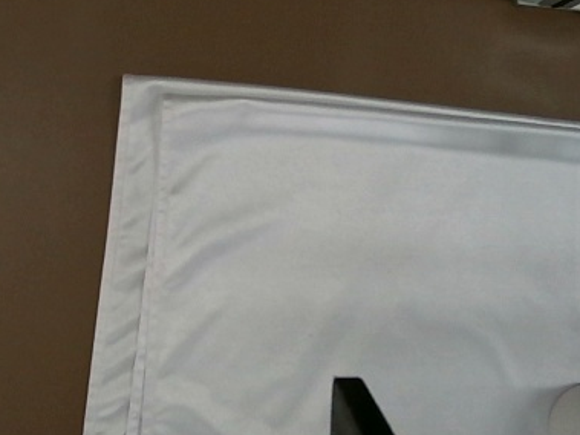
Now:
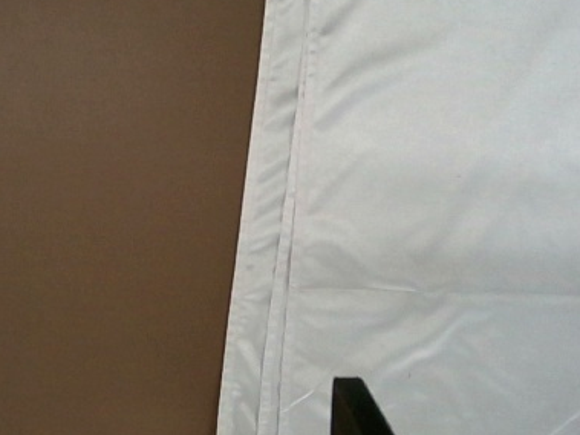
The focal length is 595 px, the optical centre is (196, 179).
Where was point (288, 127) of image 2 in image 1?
[138, 287]
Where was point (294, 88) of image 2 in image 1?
[144, 246]
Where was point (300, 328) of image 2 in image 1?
out of view
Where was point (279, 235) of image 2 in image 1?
[129, 399]
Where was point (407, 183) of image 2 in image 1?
[260, 343]
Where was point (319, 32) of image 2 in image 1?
[168, 192]
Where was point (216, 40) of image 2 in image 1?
[65, 198]
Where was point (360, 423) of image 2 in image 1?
on the gripper
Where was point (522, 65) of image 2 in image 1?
[366, 225]
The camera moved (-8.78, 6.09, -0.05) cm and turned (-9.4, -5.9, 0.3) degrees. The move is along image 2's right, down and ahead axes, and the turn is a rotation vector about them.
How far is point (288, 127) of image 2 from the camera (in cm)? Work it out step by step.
In image 1: (138, 287)
Lens distortion: small
Corrected for the turn = (138, 287) rotated by (9.4, 5.9, -0.3) degrees = (200, 188)
Shift in x = 200 - 288 = -88 px
Pixels from centre = 200 - 196 = 4 px
Depth = (focal length × move right - pixels from centre × move ahead) / shift = (595 × (-8.78) - 4 × (-0.05)) / (-88) = (-5224.1 - (-0.2)) / (-88) = -5223.9 / (-88) = 59.4 cm
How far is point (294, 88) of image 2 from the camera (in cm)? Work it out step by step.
In image 1: (144, 246)
Lens distortion: small
Corrected for the turn = (144, 246) rotated by (9.4, 5.9, -0.3) degrees = (206, 148)
Shift in x = 206 - 294 = -88 px
Pixels from centre = 206 - 196 = 10 px
Depth = (focal length × move right - pixels from centre × move ahead) / shift = (595 × (-8.78) - 10 × (-0.05)) / (-88) = (-5224.1 - (-0.5)) / (-88) = -5223.6 / (-88) = 59.4 cm
